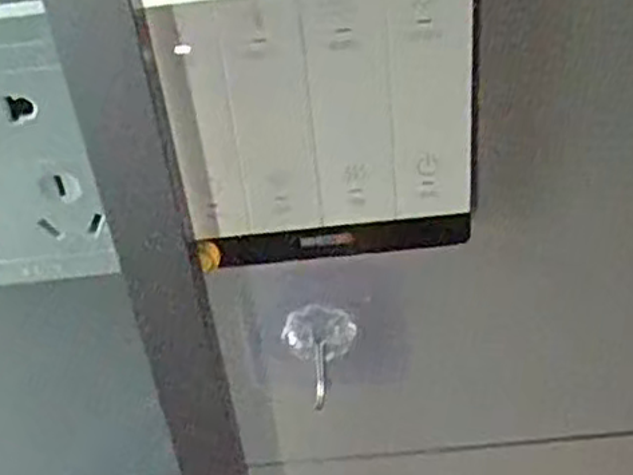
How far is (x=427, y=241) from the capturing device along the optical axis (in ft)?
0.867

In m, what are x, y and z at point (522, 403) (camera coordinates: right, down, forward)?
(0.076, 0.062, 0.333)

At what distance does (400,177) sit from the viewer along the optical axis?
249 mm

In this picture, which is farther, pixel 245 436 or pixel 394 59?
pixel 245 436

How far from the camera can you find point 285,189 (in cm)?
24.9

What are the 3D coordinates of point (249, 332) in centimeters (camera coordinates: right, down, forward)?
(-2.3, 3.3, 30.5)

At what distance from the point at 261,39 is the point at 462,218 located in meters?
0.082

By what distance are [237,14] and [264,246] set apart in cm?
7.5

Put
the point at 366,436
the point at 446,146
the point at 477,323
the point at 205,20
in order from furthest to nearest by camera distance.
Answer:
the point at 366,436
the point at 477,323
the point at 446,146
the point at 205,20

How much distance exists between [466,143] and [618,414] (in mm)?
149

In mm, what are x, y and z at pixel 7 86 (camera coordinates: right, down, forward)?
(-82, -40, 231)

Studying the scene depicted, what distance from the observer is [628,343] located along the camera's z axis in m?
0.317

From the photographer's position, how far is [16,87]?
0.759 ft

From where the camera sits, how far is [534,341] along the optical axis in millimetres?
316

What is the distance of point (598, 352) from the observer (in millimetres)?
319

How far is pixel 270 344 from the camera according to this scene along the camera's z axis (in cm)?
30.9

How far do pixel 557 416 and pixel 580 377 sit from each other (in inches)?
0.80

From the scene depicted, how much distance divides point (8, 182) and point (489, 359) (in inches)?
6.92

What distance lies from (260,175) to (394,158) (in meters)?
0.037

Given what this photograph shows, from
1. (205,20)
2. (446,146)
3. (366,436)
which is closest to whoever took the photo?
(205,20)

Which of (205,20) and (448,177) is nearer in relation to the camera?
(205,20)

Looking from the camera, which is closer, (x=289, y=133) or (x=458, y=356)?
(x=289, y=133)

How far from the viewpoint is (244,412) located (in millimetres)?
330
